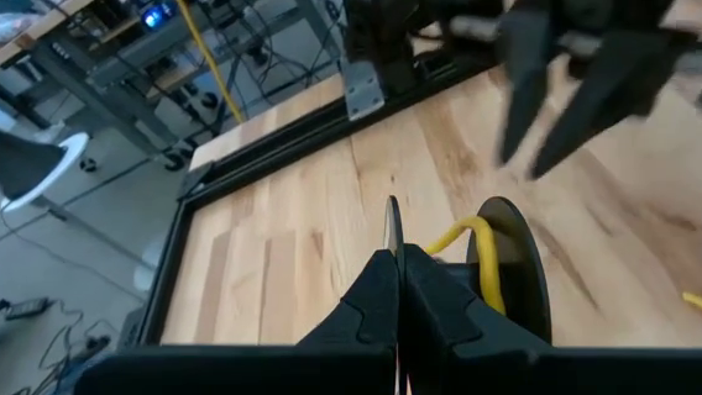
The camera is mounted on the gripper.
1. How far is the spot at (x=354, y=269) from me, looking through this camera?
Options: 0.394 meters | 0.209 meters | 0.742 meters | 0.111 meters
0.394 meters
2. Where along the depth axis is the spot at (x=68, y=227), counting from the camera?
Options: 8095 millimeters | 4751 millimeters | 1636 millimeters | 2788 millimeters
2788 millimeters
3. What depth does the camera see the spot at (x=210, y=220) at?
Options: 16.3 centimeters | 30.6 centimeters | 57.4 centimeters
57.4 centimeters
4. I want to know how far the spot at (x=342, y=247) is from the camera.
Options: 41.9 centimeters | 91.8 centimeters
41.9 centimeters
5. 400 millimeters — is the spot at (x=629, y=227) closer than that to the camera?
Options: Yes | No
Yes
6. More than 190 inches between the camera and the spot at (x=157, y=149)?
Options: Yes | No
No
